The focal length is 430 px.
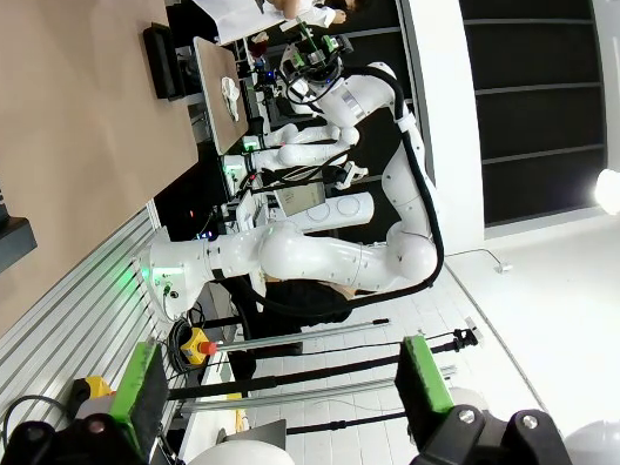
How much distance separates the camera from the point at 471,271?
464.9cm

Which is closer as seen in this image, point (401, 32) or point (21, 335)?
point (21, 335)

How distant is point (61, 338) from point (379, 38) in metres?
4.779

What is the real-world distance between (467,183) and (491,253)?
89.7 centimetres

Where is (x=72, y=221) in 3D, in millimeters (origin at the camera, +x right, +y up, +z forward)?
(-302, 14, 483)

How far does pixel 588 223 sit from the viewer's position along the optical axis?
4.995 metres

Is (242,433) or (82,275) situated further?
(242,433)

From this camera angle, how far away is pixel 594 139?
491.6cm

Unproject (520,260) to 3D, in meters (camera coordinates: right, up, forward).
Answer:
(2.497, -0.328, 4.614)

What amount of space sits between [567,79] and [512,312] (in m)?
3.224

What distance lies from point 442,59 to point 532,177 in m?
2.055

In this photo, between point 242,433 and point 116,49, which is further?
point 242,433

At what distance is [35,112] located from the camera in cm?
42.1

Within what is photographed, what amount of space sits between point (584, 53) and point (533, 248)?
2.725 metres

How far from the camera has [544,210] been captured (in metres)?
5.273

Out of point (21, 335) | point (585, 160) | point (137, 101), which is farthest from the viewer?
point (585, 160)

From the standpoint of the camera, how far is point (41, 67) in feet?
1.427

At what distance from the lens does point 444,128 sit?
4.594m

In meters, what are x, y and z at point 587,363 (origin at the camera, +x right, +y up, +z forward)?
(2.294, -1.069, 2.861)

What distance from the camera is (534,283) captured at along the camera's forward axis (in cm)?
411.4

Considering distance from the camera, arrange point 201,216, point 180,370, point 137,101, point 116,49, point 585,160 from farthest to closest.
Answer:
point 585,160 > point 201,216 > point 180,370 > point 137,101 > point 116,49

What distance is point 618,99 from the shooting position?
4.435 meters

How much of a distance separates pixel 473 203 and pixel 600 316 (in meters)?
2.103
